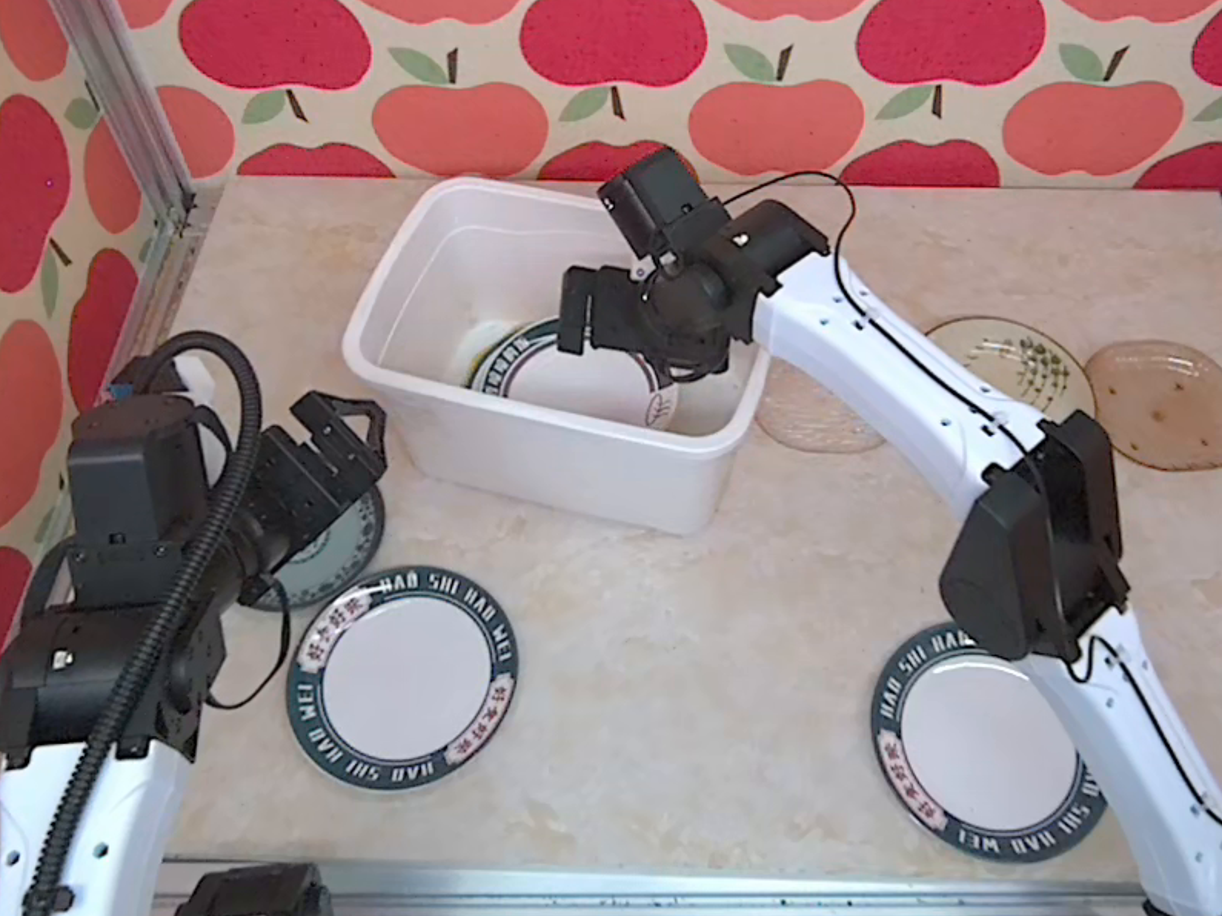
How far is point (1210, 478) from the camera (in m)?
1.017
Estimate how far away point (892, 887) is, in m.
0.814
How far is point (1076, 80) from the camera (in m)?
1.174
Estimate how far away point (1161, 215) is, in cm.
122.5
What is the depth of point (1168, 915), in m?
0.673
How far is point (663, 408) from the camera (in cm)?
101.0
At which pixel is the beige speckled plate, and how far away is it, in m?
(1168, 404), 1.069 m
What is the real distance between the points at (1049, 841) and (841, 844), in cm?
14.7
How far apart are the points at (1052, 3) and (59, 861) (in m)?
1.046
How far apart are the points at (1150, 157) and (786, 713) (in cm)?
74.5
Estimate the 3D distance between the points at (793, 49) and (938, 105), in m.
0.175
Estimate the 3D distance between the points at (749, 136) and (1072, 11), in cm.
34.3
